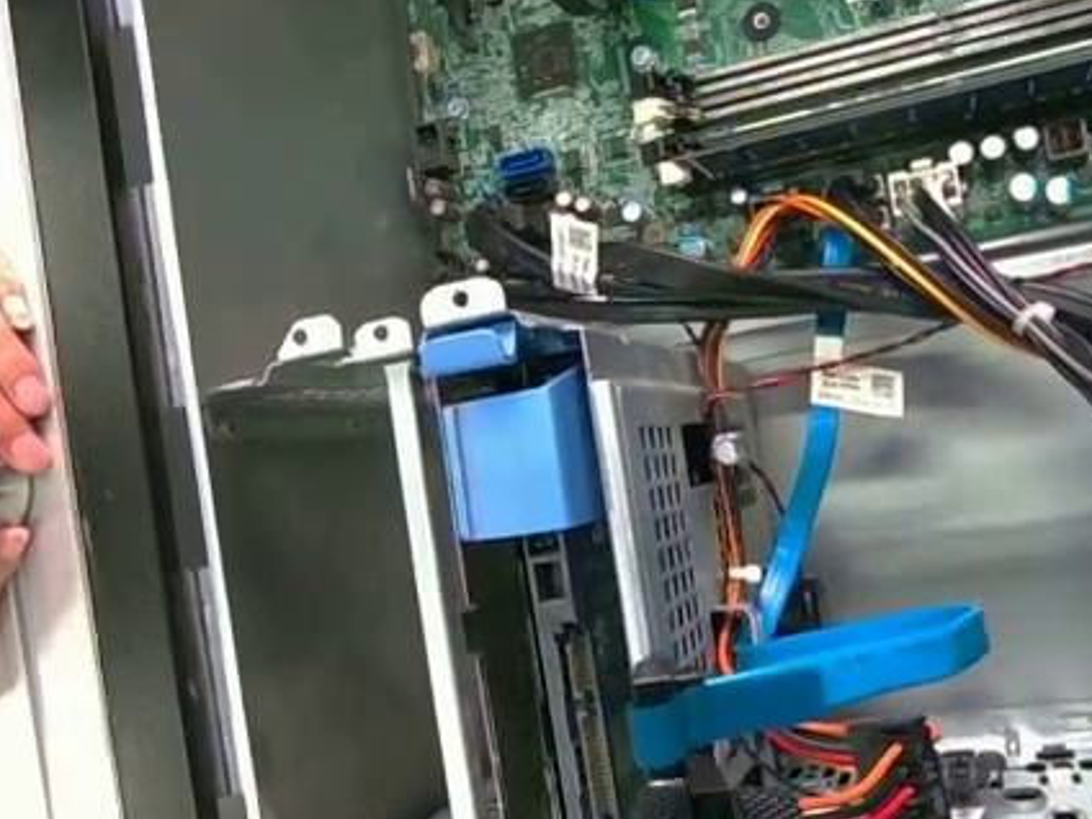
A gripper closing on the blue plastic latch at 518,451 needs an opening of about 2.8 cm.
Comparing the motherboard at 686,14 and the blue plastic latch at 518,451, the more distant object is the motherboard.
